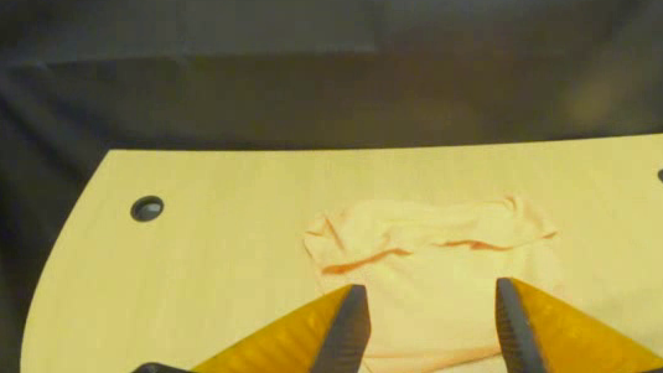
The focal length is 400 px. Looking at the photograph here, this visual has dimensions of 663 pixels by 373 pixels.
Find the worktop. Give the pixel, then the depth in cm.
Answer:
(212, 259), 30.6 cm

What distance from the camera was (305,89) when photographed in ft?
1.15

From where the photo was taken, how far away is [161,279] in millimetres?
292

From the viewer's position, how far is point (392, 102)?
0.35 metres

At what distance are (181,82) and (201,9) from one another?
0.274ft

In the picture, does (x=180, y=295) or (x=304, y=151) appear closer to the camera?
(x=180, y=295)

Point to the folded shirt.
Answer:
(435,273)

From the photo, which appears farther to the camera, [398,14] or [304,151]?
[304,151]

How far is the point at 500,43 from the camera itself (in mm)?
298

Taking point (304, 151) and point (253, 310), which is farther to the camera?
point (304, 151)

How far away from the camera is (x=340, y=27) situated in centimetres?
30.3

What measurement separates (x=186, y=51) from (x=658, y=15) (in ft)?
1.49

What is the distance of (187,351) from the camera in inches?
9.69

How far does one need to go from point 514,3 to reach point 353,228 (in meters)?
0.25

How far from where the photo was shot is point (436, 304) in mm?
261

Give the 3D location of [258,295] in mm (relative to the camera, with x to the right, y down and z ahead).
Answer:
(-57, 91, 282)

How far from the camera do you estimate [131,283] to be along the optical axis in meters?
0.29

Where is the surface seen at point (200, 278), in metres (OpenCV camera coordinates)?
(-0.105, 0.083, 0.293)
